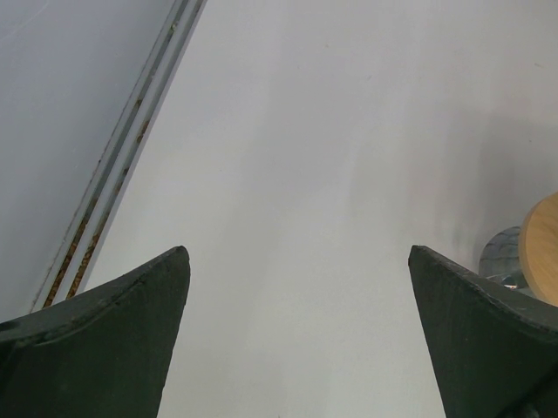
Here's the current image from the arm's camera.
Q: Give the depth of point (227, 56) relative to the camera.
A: About 0.487 m
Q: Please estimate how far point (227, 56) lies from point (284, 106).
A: About 0.107 m
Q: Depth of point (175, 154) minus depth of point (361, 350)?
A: About 0.080 m
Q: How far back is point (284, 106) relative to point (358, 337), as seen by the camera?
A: About 0.087 m
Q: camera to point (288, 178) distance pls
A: About 0.430 m
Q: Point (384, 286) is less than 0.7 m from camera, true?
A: Yes
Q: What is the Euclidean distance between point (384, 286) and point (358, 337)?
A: About 0.059 m
